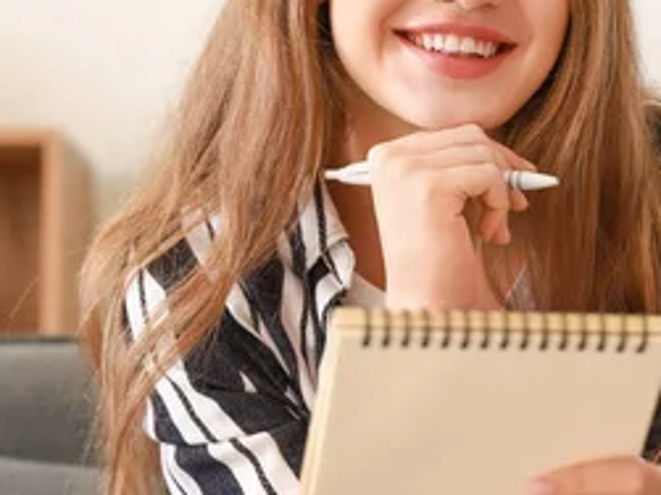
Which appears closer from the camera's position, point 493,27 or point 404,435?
point 404,435

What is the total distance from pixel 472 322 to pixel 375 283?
1.64ft

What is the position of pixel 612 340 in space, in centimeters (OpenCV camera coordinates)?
(13, 4, 84)

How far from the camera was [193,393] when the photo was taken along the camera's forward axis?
1266mm

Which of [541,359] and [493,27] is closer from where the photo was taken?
[541,359]

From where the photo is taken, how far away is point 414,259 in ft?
3.62

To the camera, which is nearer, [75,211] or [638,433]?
[638,433]

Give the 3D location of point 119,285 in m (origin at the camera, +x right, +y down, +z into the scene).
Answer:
(-0.15, 0.03, 1.35)

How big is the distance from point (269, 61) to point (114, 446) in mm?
325

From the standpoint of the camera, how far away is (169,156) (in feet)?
4.54

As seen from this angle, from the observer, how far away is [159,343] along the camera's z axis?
128 centimetres

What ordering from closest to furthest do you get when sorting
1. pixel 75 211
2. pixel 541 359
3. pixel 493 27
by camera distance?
pixel 541 359 → pixel 493 27 → pixel 75 211

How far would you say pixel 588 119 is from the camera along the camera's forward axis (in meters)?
1.26

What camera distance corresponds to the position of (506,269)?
131cm

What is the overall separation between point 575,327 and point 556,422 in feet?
0.19

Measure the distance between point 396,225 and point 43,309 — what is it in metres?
1.33

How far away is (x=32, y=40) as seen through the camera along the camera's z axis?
264cm

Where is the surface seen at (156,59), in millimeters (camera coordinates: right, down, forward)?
(-247, -269, 2634)

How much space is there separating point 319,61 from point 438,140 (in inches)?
7.9

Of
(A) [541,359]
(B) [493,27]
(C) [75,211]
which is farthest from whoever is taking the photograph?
(C) [75,211]

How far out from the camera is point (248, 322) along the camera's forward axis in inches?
51.0

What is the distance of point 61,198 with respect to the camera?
7.77 feet

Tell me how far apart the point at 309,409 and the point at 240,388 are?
6 cm
